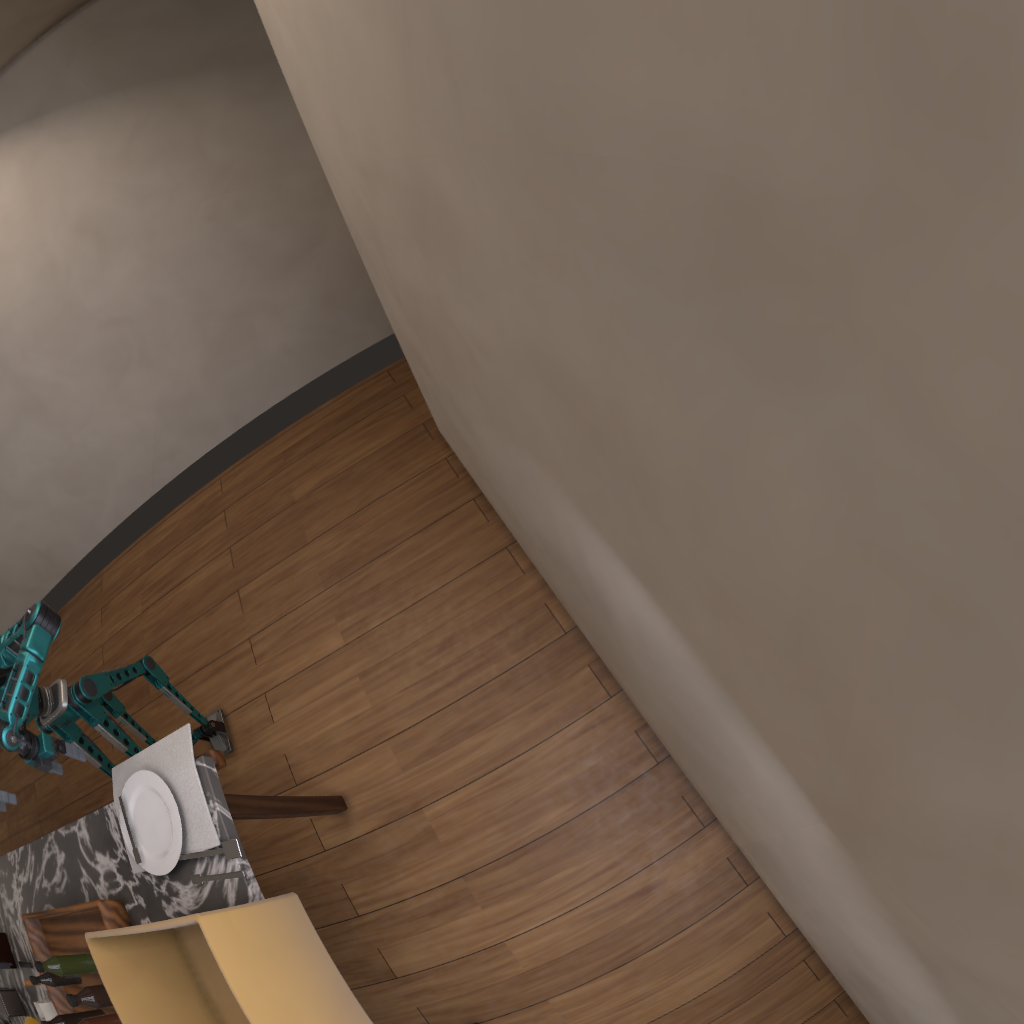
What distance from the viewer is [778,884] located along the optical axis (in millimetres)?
820

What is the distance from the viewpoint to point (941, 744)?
0.19 metres

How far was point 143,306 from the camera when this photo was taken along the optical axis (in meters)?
1.69

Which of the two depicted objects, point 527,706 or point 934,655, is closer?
point 934,655

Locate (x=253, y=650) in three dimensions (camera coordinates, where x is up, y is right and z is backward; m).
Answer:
(-0.610, -1.139, -1.741)

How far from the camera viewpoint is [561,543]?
41.28 inches

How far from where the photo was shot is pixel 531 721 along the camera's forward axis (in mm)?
1429

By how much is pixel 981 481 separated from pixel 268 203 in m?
2.65

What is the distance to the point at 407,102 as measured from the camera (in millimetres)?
384

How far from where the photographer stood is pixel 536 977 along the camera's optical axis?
938 mm

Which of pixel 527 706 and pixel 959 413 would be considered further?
pixel 527 706

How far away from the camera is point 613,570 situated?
77.3 centimetres

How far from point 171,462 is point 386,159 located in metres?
2.73

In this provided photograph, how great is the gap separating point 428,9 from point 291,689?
1998 mm

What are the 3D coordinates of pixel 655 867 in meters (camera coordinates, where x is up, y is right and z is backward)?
(-1.120, 0.452, -1.094)

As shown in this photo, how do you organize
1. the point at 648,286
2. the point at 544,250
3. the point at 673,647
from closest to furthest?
the point at 648,286
the point at 544,250
the point at 673,647

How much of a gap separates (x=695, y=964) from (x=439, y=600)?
164.4 centimetres

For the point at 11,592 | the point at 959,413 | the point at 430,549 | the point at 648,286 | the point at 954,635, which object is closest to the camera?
the point at 959,413

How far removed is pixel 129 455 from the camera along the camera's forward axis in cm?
217.1

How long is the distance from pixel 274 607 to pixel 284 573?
168 millimetres

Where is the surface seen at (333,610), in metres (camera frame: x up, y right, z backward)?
(-0.409, -0.741, -1.779)

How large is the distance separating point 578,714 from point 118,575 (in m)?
2.85

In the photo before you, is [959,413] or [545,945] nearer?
[959,413]
